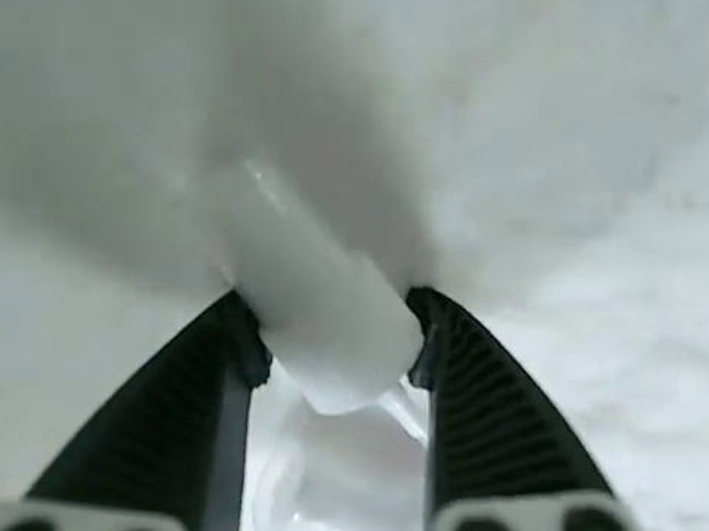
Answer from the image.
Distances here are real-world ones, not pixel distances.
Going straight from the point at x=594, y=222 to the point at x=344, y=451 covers 7.6 cm.
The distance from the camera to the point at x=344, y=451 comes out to 15.4 cm.
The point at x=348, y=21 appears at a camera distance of 10.5 cm.
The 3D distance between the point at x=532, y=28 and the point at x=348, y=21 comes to 2.9 cm.
